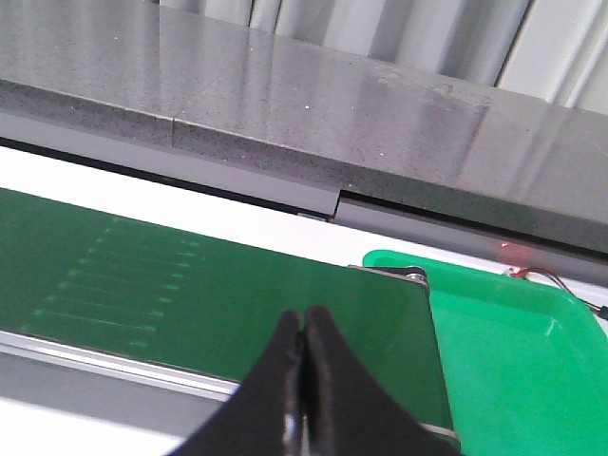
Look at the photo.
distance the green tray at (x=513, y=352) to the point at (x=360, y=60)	749 mm
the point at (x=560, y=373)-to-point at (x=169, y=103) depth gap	138 mm
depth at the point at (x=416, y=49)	1089 mm
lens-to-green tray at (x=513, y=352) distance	489 mm
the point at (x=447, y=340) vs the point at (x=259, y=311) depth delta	117 mm
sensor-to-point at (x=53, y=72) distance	613 mm
